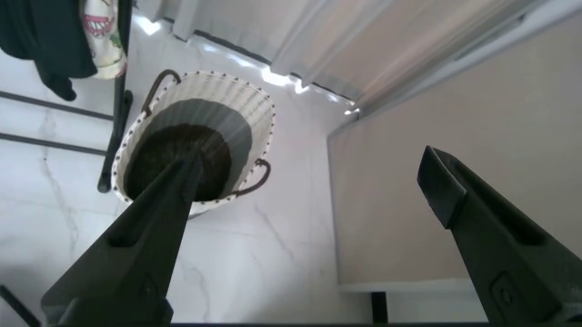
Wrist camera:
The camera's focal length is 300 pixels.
> Not the pixel distance, the real one: how far is the surface at column 158, row 38 from the surface at column 169, row 17 in centimeters? Number only.
11.5
> Not the pixel distance, the real one: how far is the surface at column 381, row 285 from the surface at column 272, row 122 in centimeters? Number only.
81.2
> Not the pixel distance, the real one: how far is the surface at column 356, row 274 from the surface at column 437, row 237 in centimeters? Number only.
41.4
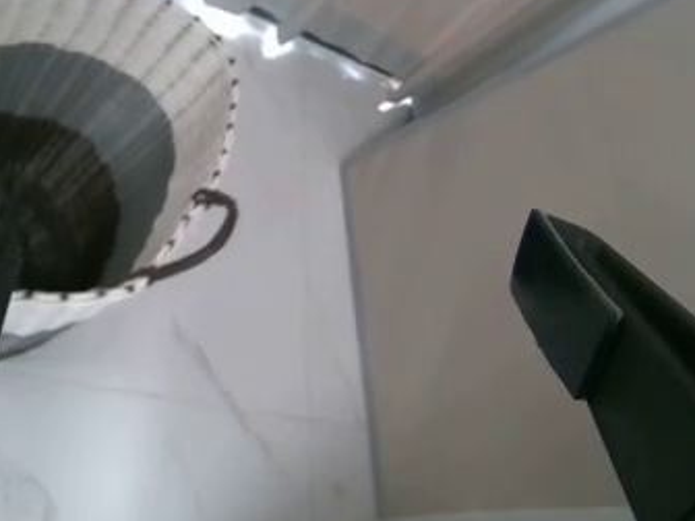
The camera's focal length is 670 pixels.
> Not the pixel distance, the real one: how far is the surface at column 449, row 420 from the surface at column 137, row 323 in centimeters? Number only.
58.6
> Not the pixel distance, the real one: how far is the surface at column 396, row 342 from the surface at column 497, row 383 in centimeters? Number only.
22.7
> Not the pixel distance, the real one: how far is the surface at column 352, row 44 from the surface at column 559, row 453 in centimeters? Number only.
106.8
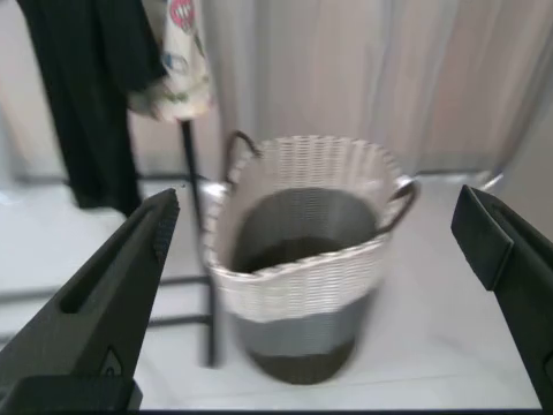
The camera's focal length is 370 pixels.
> Not the pixel distance, the real one: how far is the surface at column 469, row 295 from the surface at column 485, row 372 in centimeters? Number only.
25.7
> Not the pixel distance, the real one: how far is the surface at column 413, row 119 from the surface at column 340, row 227 in centimeters? Number only.
71.4
> Not the pixel distance, the real one: how far is the surface at column 457, row 43 from the surface at column 174, row 141 in centimeters? Number only.
113.7
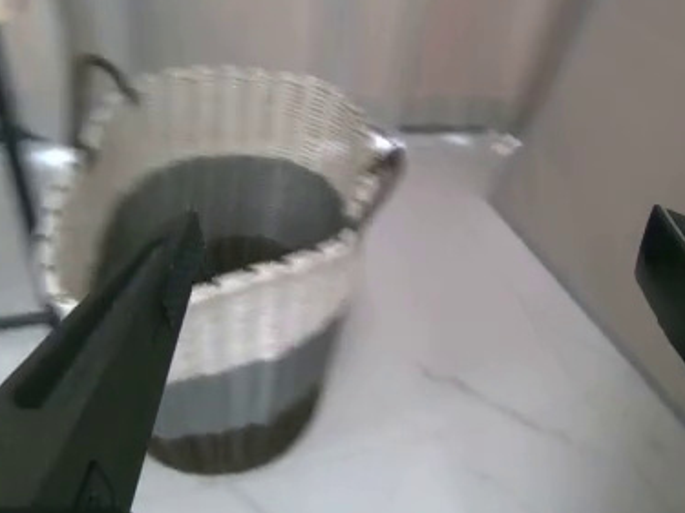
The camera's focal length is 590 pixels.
> Not the pixel distance, the real one: how far is the surface at column 468, row 282 from the surface at column 590, row 167 in centimeters? Number only.
36.2
> Not the pixel distance, the real one: how far is the surface at column 468, row 309 from the surface at column 601, row 126 in centimeters? Number only.
48.0
> Not the pixel distance, the real one: how far is the surface at column 569, row 353 from the surface at column 495, row 508 in centimeters? Number only.
39.0
